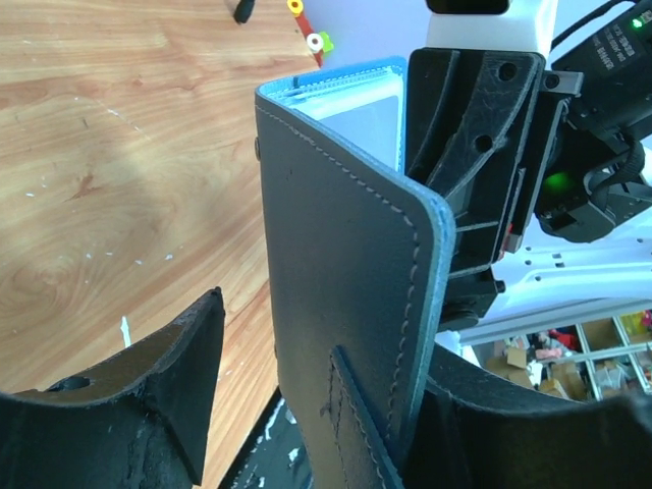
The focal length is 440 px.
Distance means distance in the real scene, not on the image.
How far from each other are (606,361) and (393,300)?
16.633 ft

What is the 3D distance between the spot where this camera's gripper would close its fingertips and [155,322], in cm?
16.2

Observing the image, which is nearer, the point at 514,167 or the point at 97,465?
the point at 97,465

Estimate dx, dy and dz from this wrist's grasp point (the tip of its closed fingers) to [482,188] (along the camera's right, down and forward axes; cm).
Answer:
(8.7, -4.6, 6.9)

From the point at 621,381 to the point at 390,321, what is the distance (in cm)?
500.0

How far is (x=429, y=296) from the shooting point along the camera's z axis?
68mm

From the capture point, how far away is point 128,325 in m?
0.257

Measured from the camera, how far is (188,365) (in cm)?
9.0

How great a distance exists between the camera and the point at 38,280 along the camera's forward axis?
0.219 meters

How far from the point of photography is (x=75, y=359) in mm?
223

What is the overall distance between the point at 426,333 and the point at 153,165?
294 mm

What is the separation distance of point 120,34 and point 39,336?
0.795 ft

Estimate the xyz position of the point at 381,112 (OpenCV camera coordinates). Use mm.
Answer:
(18, -44, 148)

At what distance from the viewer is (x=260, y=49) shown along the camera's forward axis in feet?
1.743

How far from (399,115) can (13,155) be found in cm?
20.9

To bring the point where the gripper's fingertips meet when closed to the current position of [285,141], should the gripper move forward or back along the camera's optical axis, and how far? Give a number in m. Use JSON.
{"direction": "back", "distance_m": 0.042}

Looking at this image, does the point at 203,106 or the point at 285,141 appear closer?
the point at 285,141

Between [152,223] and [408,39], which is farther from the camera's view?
[408,39]

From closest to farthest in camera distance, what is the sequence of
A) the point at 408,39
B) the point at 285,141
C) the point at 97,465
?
1. the point at 97,465
2. the point at 285,141
3. the point at 408,39

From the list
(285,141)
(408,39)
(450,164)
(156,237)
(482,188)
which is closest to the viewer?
(285,141)

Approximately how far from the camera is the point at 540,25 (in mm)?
206

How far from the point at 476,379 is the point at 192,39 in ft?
1.404

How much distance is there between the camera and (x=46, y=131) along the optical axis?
9.83 inches

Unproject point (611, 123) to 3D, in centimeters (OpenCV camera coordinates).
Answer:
(16.3, -6.9, 26.3)

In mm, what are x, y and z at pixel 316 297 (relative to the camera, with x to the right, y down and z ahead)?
(-3, 13, 111)

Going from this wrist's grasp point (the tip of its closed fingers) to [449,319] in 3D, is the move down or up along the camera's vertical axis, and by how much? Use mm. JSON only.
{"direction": "down", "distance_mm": 61}

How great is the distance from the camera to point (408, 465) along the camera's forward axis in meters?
0.079
